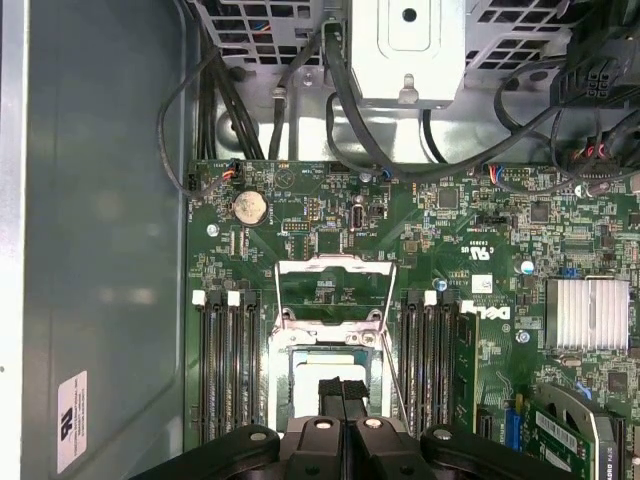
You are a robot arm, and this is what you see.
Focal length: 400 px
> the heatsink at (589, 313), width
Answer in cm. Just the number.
4.9
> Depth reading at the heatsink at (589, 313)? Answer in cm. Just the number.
23.9
